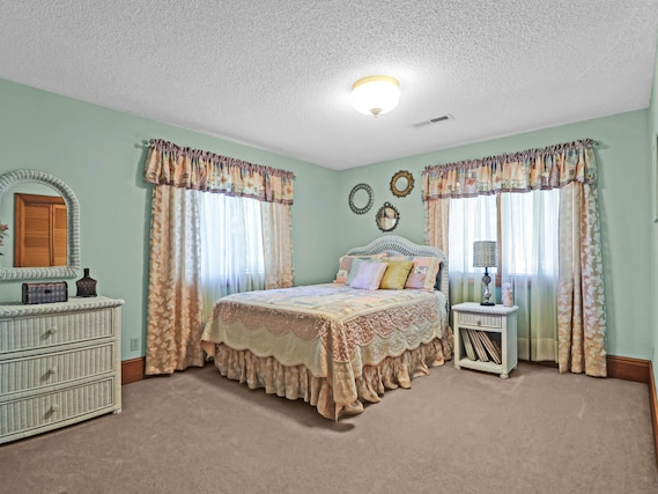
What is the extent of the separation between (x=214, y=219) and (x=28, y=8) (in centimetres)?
231

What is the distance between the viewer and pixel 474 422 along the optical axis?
2501mm

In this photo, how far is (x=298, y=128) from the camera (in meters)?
3.78

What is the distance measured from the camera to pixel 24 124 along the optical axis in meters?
2.79

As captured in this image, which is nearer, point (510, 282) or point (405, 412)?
point (405, 412)

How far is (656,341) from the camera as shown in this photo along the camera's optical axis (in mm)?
2629

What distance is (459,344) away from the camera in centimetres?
373

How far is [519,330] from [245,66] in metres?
3.58

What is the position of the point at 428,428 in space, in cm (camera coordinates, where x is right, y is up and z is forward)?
(65, -118, 243)

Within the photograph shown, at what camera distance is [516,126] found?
374cm

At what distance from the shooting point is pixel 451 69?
8.42 ft

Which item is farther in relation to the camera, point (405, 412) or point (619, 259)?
point (619, 259)

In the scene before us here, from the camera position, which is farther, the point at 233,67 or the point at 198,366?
the point at 198,366

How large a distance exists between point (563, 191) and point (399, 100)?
189 cm

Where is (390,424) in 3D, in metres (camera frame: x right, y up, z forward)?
(0.41, -1.19, 2.50)

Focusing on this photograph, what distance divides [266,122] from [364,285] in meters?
1.97

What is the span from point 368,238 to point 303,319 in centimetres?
261

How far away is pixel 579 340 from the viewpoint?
346 centimetres

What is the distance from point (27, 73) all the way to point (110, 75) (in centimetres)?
57

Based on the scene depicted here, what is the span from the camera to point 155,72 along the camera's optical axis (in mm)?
2584

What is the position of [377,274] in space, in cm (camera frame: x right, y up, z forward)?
(53, -31, 410)
